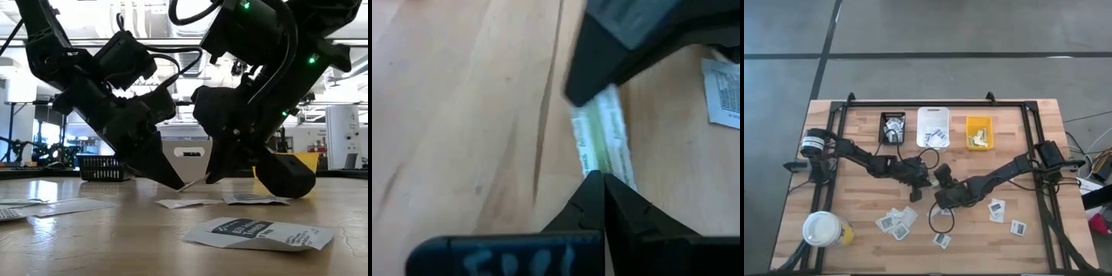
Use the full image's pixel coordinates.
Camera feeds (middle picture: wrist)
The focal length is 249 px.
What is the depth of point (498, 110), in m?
0.118
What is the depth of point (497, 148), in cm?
11.0
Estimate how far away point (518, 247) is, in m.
0.036
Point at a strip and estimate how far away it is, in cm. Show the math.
Pixel: (605, 166)
Opposite edges: (577, 147), (627, 137)
Size in the image = sqrt((627 - 577)^2 + (147 - 137)^2) = 51 px
Real size ≈ 2.4 cm
Depth = focal length * real size / size in the image = 249 * 2.4 / 51 = 11.7 cm
